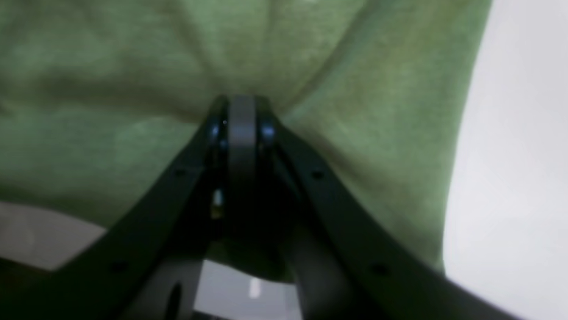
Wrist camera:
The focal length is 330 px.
- Estimate the camera's range to the spot at (145, 207). In m, please.
- 0.070 m.
- Measure the straight-line distance from the spot at (81, 126) to the spot at (457, 179). In m, please.
- 0.153 m.
- The spot at (553, 147) — depth in m?
- 0.124 m.
- Taking depth into account, what's the distance between the spot at (475, 225) and the spot at (553, 147) in m?
- 0.036 m.
- Find the depth of the spot at (81, 126). In m, please.
- 0.137 m.
